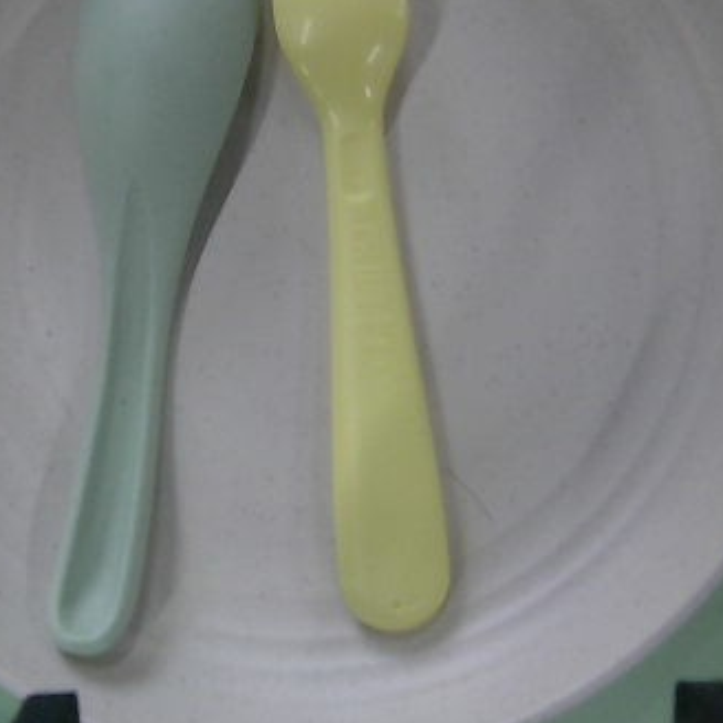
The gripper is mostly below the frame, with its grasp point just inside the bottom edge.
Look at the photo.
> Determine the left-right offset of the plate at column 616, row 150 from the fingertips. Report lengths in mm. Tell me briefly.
Estimate: 52mm to the right.
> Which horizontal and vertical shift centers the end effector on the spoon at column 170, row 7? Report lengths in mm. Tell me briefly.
Just 36mm to the left and 118mm up.
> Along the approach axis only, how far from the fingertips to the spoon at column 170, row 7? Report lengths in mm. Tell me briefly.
About 47mm.
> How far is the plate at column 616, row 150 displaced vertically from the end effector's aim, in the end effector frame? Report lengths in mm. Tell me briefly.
Jog 92mm up.
